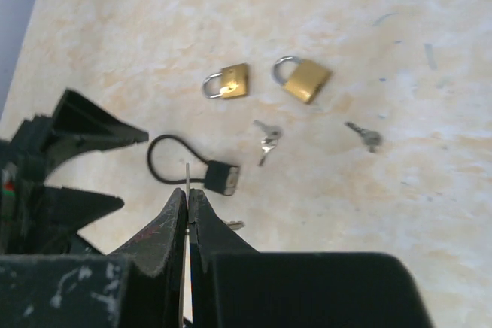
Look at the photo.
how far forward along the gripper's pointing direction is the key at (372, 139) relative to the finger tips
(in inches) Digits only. 4.4
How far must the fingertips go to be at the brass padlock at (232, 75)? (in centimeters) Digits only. 24.5
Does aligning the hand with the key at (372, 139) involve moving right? yes
